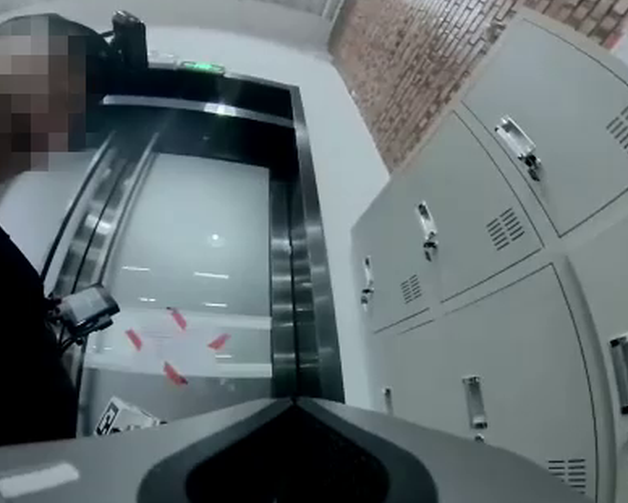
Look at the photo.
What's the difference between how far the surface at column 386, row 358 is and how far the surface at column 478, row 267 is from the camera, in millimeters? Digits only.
217
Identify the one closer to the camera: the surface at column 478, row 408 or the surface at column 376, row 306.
surface at column 478, row 408
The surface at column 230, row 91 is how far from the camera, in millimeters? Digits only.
1551
